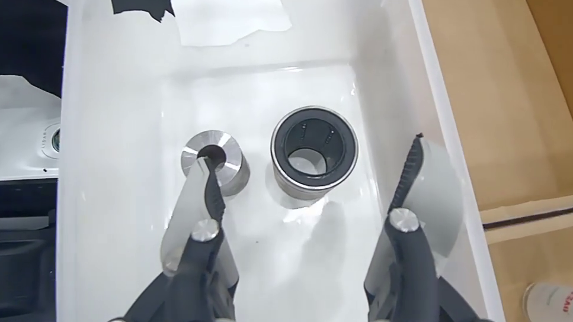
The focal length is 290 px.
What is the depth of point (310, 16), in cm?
19.9
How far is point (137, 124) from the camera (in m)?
0.22
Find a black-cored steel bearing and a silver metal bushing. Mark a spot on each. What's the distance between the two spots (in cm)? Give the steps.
Black-cored steel bearing: pixel (309, 191), depth: about 17.0 cm
Silver metal bushing: pixel (233, 163), depth: about 17.7 cm
Gap in the image plane: about 5.0 cm
Depth gap = 17.7 - 17.0 = 0.7 cm
Total distance = sqrt(gap in the image plane^2 + depth gap^2) = sqrt(5.0^2 + 0.7^2) = 5.0 cm
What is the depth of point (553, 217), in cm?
17.1
